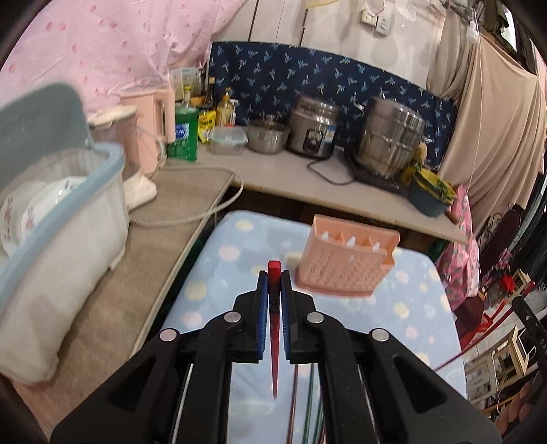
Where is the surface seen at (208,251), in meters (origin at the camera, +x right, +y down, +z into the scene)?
(-0.146, 0.067, 0.451)

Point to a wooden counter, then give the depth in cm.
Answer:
[113, 301], 24.4 cm

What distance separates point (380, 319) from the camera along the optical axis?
0.37 m

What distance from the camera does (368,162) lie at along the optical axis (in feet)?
2.60

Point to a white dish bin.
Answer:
(58,246)

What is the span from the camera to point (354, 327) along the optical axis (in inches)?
14.02

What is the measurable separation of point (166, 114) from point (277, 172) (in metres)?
0.42

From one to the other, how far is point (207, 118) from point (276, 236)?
641mm

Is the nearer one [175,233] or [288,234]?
[175,233]

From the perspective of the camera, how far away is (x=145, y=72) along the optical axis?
482mm

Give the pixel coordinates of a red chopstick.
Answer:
[274,328]

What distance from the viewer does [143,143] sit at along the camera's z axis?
0.46 m

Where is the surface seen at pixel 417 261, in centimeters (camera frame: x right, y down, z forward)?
(44.8, 12.6, 53.8)

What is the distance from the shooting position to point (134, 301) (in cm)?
25.8

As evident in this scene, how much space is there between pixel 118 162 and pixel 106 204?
0.06m

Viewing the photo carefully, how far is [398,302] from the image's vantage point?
0.41 meters

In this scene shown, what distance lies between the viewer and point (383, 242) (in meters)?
0.39

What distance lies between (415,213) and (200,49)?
124.9 cm

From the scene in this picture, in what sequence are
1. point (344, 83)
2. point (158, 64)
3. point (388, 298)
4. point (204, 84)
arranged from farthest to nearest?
point (204, 84), point (344, 83), point (158, 64), point (388, 298)

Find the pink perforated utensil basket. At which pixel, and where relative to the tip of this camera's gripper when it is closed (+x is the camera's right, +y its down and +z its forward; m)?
(345, 266), offset (0.131, 0.048, 0.232)

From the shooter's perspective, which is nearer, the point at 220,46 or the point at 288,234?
the point at 288,234
